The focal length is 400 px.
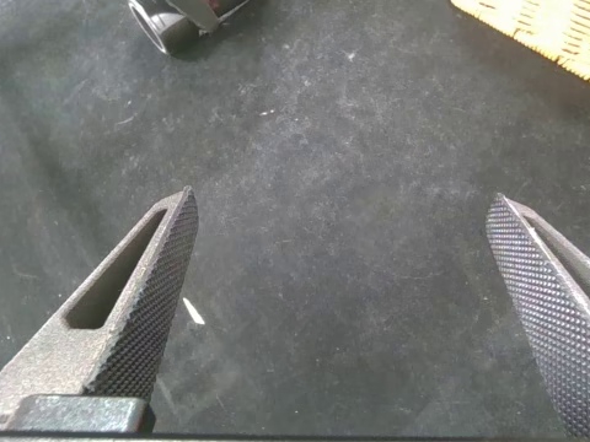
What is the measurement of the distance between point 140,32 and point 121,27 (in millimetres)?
26

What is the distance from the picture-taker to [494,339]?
20.9 centimetres

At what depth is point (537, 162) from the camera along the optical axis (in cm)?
23.0

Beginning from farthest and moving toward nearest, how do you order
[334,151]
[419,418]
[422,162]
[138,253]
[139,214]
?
[139,214] > [334,151] > [422,162] > [419,418] > [138,253]

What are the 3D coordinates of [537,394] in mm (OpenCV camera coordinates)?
(124, 89, 196)

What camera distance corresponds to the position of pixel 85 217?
0.316 meters

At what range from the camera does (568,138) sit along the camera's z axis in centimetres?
22.9

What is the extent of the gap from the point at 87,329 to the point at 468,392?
0.634 feet

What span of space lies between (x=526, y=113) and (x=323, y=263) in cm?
15.6

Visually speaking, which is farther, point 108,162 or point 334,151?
point 108,162

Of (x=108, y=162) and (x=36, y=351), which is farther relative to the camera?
(x=108, y=162)

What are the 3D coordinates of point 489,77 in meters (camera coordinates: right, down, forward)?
(0.127, -0.093, 0.255)

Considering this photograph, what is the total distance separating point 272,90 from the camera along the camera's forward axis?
0.303 meters

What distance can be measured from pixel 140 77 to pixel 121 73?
23mm

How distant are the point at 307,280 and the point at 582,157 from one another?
177 mm

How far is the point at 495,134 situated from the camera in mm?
242

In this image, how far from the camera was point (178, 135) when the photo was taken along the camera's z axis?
12.41 inches

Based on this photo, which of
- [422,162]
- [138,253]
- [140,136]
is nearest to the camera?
[138,253]

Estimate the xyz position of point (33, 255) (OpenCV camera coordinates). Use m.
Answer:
(-0.204, 0.028, 0.318)

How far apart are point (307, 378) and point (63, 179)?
0.256 m

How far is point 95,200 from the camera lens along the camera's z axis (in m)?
0.319

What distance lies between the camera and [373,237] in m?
0.245

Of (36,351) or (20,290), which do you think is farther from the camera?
(20,290)
